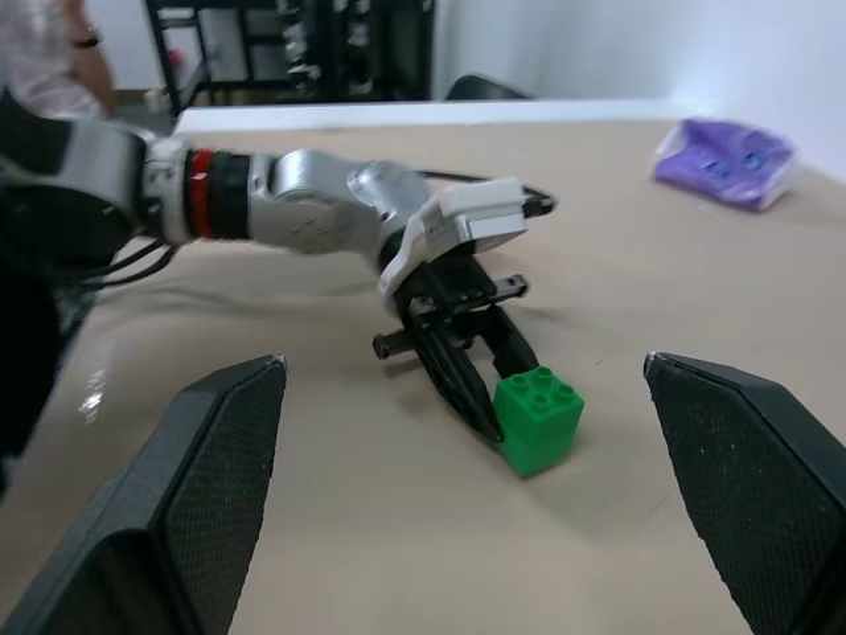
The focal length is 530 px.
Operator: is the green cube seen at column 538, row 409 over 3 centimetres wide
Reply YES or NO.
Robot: YES
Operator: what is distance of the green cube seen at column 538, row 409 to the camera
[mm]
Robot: 244 millimetres
